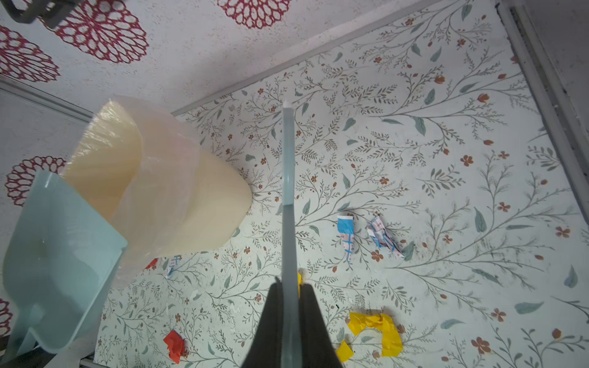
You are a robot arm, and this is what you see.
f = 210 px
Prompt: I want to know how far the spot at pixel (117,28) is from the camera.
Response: 48.0 centimeters

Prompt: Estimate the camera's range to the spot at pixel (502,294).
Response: 28.5 centimeters

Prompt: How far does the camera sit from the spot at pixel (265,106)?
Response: 55.0 centimeters

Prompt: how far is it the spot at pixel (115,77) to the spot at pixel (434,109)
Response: 83.1 centimeters

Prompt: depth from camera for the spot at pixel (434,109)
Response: 37.3 centimeters

